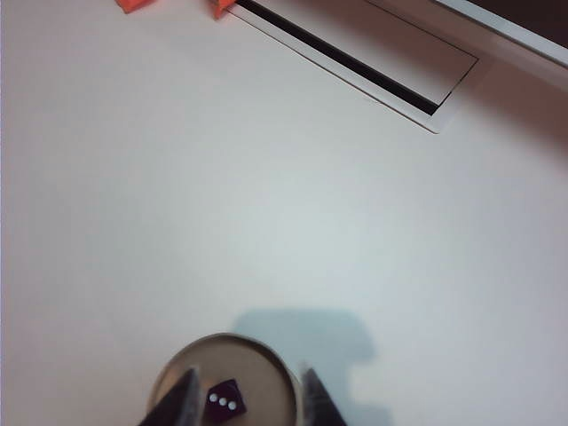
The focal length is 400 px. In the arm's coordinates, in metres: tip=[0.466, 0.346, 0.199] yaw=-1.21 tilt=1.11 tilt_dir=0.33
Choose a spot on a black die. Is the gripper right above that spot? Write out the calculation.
Black die: at (225, 381)
Spot straight below the gripper: (255, 402)
Offset right in the picture ≈ -0.011 m
Offset up in the picture ≈ 0.006 m
Picture right, in the arm's axes = (cos(yaw), sin(yaw)) = (cos(-1.21), sin(-1.21)) = (0.353, -0.936)
Picture up, in the arm's axes = (-sin(yaw), cos(yaw)) = (0.936, 0.353)
Move = offset right · picture right + offset up · picture up = -0.011 · (0.353, -0.936) + 0.006 · (0.936, 0.353) = (0.002, 0.012) m
Target = tip + move = (0.466, 0.346) + (0.002, 0.012) = (0.468, 0.358) m
Distance to move = √(0.002² + 0.012²) = 0.012 m
Lined up (within 0.02 m)? 0.012 < 0.02, so yes
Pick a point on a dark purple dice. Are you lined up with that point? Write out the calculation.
Dark purple dice: at (224, 401)
Spot straight below the gripper: (255, 402)
Offset right in the picture ≈ -0.011 m
Offset up in the picture ≈ -0.001 m
Picture right, in the arm's axes = (cos(yaw), sin(yaw)) = (cos(-1.21), sin(-1.21)) = (0.353, -0.936)
Picture up, in the arm's axes = (-sin(yaw), cos(yaw)) = (0.936, 0.353)
Move = offset right · picture right + offset up · picture up = -0.011 · (0.353, -0.936) + (-0.001) · (0.936, 0.353) = (-0.005, 0.010) m
Target = tip + move = (0.466, 0.346) + (-0.005, 0.010) = (0.461, 0.356) m
Distance to move = √((-0.005)² + 0.010²) = 0.011 m
Lined up (within 0.02 m)? 0.011 < 0.02, so yes
